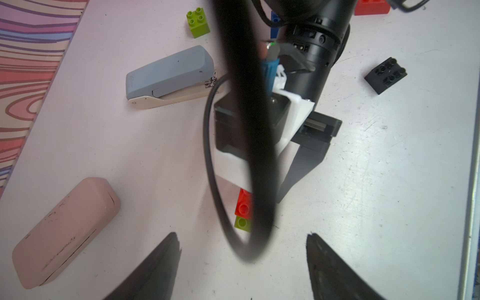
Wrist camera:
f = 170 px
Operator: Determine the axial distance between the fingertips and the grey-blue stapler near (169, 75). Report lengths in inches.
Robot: Counting only the direction the gripper points, the grey-blue stapler near (169, 75) is ahead of the jaw tips by 7.3 inches.
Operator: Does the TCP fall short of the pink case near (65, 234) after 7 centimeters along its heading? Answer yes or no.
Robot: Yes
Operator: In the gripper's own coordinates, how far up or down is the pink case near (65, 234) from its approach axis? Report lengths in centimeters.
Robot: The up/down move of the end effector in its own frame that lines it up with the pink case near (65, 234) is 12.5 centimeters down.
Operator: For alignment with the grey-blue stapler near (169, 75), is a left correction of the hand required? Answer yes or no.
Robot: Yes
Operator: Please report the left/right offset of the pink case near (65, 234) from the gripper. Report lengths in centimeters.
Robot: The lateral shift required before the jaws line up with the pink case near (65, 234) is 25.3 centimeters to the left.
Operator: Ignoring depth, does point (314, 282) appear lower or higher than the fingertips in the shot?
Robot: Point (314, 282) is lower in the shot.
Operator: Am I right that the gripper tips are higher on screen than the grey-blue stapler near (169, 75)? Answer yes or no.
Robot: No.
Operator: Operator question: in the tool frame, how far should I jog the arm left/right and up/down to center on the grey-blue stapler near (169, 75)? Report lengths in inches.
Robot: The in-plane displacement from the gripper axis to the grey-blue stapler near (169, 75) amounts to 3.8 inches to the left and 2.6 inches up.
